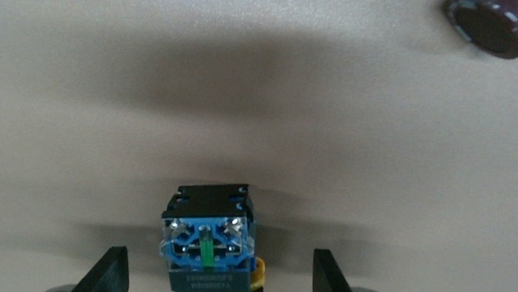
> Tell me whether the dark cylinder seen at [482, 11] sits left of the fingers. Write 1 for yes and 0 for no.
0
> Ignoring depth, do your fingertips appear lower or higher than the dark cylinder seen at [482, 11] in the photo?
lower
